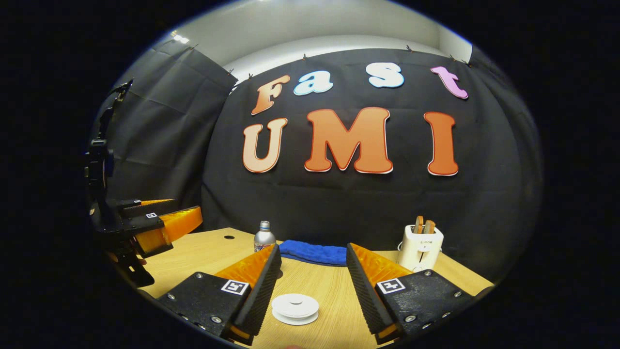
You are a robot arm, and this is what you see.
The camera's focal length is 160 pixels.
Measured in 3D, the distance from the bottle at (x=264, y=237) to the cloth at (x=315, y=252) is 292 mm.
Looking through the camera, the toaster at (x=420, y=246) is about 305 mm away.
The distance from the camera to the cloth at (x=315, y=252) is 557 mm.
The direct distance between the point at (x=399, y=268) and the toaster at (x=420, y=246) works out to 353 mm.
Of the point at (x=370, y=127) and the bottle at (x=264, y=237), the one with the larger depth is the point at (x=370, y=127).
